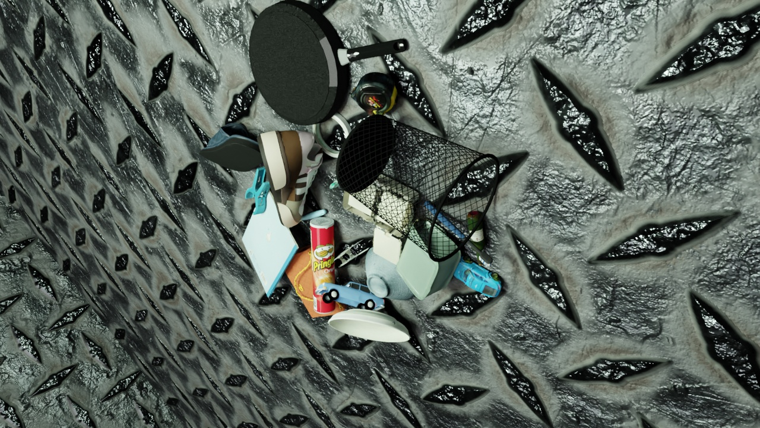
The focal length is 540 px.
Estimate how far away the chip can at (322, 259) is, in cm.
120.8
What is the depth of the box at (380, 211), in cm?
105.5
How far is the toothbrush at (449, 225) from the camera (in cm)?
95.5
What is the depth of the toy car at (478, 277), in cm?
99.7
